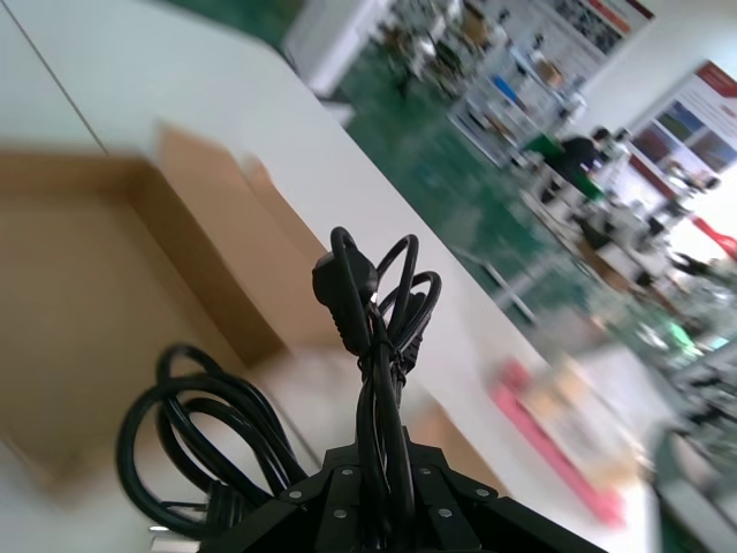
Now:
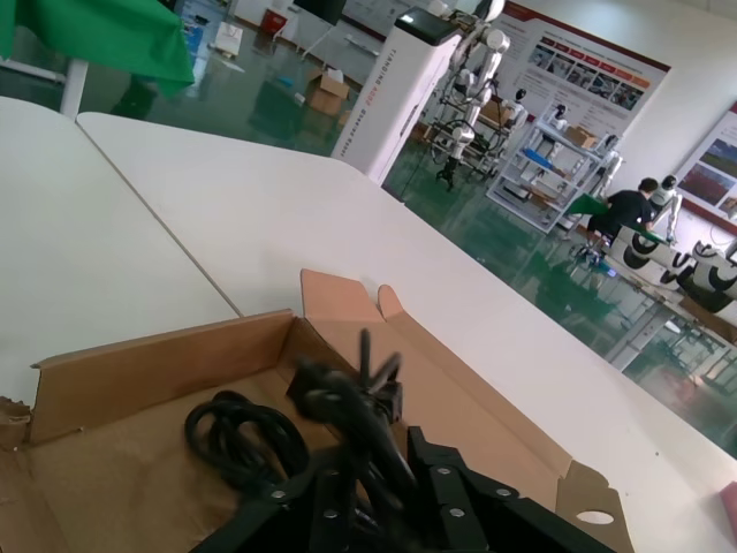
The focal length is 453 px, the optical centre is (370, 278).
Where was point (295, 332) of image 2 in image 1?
[146, 177]
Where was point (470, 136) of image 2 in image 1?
[431, 50]
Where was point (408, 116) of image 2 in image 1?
[365, 14]
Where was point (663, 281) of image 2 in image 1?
[566, 220]
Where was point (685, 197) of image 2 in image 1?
[634, 153]
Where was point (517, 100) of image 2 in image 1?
[500, 21]
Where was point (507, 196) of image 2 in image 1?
[468, 122]
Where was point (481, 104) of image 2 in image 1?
[446, 16]
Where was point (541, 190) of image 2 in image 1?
[502, 122]
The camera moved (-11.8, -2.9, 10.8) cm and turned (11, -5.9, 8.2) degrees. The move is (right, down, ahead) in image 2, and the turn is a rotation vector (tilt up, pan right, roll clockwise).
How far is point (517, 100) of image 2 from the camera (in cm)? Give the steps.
In image 1: (500, 21)
Lens distortion: small
Without the rotation = (500, 21) rotated by (-11, 5.9, -8.2) degrees = (508, 102)
Parallax in x = 508 - 517 = -9 px, too small to triangulate
Depth: about 621.9 cm
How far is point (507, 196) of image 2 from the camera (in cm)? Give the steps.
In image 1: (468, 122)
Lens distortion: small
Without the rotation = (468, 122) rotated by (-11, 5.9, -8.2) degrees = (495, 196)
Parallax in x = 495 - 507 = -12 px
Pixels from centre = 495 - 370 = 125 px
Depth = (focal length * move right - pixels from centre * move ahead) / parallax = (453 * (-11.8) - 125 * 10.8) / (-12) = (-5345.4 - 1350) / (-12) = -6695.4 / (-12) = 557.9 cm
